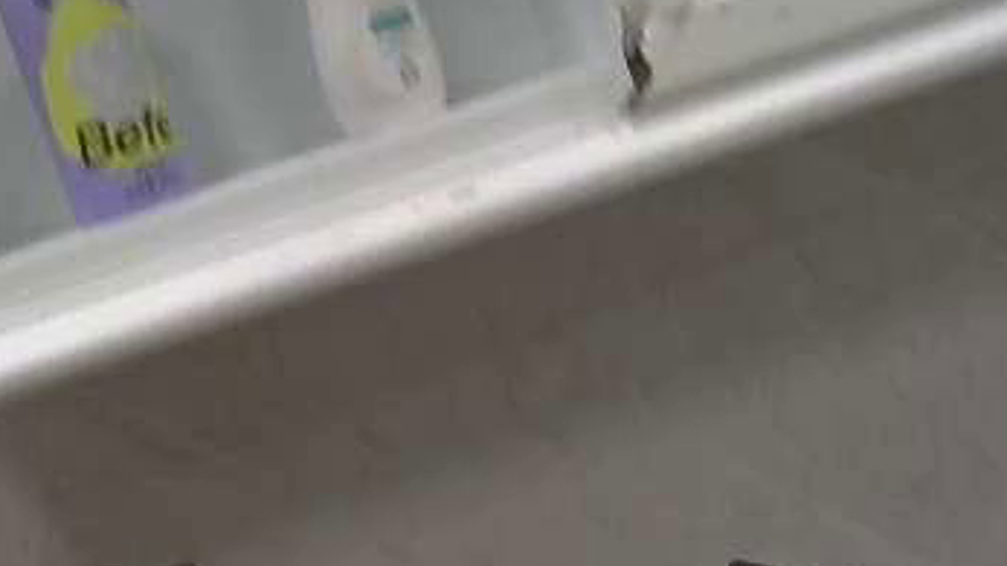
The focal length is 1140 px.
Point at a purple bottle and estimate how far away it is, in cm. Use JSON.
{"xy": [94, 88], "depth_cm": 34.8}
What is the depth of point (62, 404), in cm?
41.6
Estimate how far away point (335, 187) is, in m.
0.345
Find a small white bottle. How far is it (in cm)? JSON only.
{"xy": [372, 39], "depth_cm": 36.3}
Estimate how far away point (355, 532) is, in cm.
44.2
